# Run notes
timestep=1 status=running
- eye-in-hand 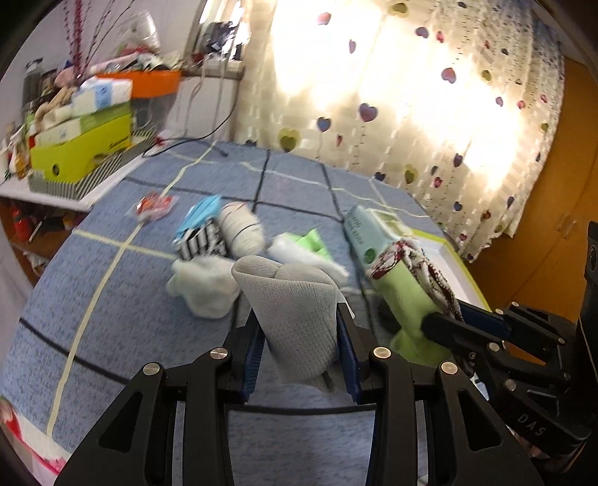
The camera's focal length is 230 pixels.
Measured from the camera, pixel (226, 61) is 526 millimeters away.
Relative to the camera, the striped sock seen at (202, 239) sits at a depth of 227 millimeters.
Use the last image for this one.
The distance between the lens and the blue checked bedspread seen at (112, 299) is 185 millimeters.
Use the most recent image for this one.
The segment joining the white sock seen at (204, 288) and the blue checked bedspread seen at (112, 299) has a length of 116 millimeters.
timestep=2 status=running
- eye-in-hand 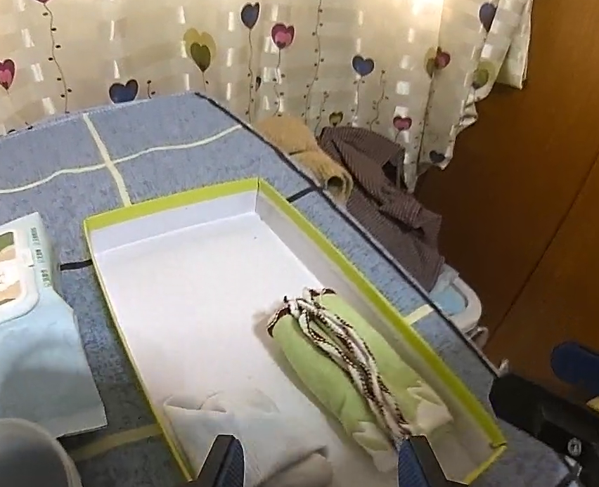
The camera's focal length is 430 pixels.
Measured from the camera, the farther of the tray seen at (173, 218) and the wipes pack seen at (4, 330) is the tray.
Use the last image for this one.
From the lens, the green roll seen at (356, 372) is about 214 millimeters away.
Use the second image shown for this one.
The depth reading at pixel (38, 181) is 393 millimeters.
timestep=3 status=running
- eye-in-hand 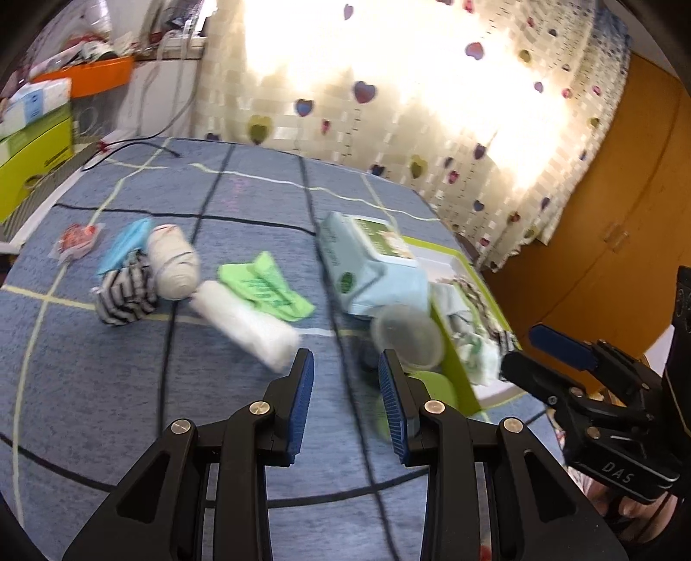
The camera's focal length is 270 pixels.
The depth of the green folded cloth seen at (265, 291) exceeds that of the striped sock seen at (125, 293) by 94 millimeters.
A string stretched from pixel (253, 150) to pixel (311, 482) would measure 590 millimeters.
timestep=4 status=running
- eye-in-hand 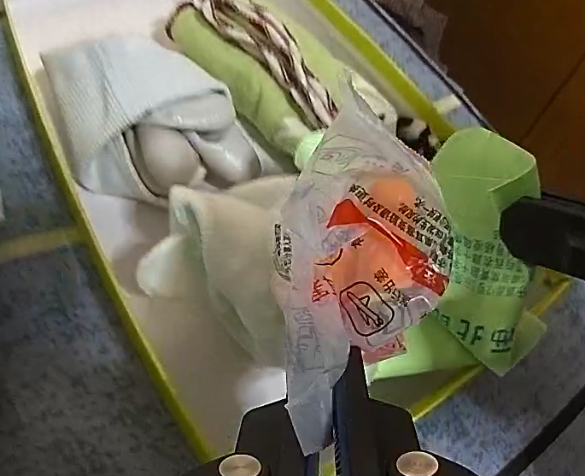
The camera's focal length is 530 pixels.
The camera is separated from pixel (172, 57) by 184 millimeters.
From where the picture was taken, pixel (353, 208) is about 102 millimeters away.
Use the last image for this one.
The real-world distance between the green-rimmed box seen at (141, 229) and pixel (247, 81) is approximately 75 millimeters.
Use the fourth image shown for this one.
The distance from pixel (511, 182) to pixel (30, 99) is 183 millimeters.
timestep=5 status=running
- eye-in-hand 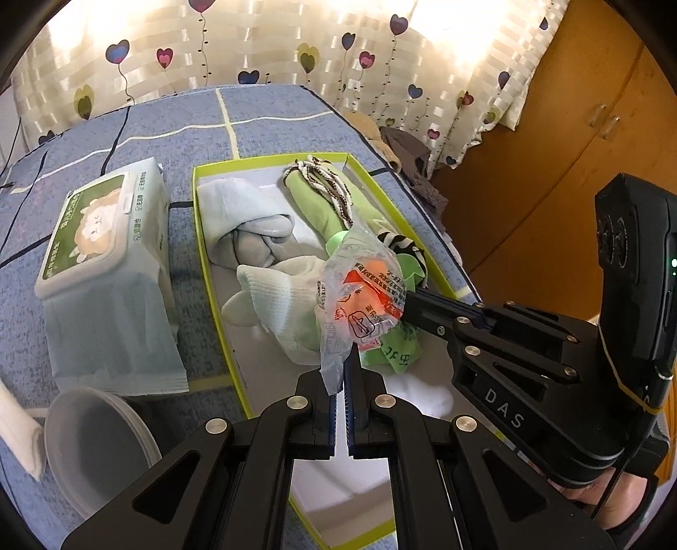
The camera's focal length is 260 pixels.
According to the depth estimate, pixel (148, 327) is 96 millimeters from the camera.
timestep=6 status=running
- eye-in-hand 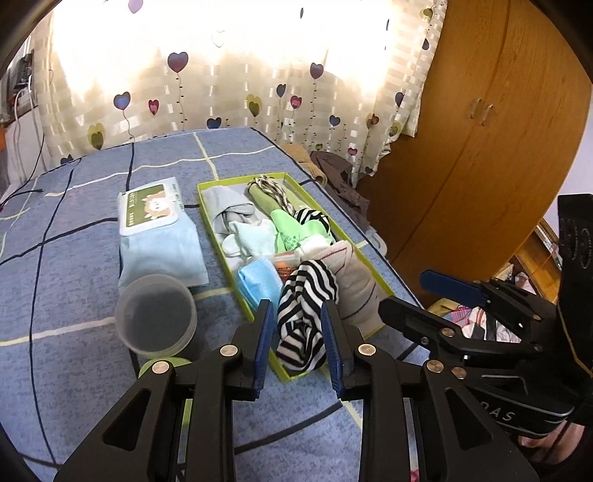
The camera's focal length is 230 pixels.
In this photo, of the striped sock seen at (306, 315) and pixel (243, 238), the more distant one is pixel (243, 238).
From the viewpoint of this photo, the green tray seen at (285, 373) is 166 millimeters away.
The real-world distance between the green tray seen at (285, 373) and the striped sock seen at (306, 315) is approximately 52 millimeters.
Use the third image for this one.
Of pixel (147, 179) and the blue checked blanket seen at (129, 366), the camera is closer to the blue checked blanket seen at (129, 366).
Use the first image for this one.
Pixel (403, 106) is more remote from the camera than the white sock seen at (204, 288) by 377 millimeters.
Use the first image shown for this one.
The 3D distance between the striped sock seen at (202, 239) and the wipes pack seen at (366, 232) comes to 242 millimeters.
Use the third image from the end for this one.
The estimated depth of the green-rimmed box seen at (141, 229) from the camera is 190 millimeters.
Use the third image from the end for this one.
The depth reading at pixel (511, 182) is 146 millimeters.
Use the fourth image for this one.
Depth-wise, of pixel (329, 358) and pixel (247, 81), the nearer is pixel (329, 358).
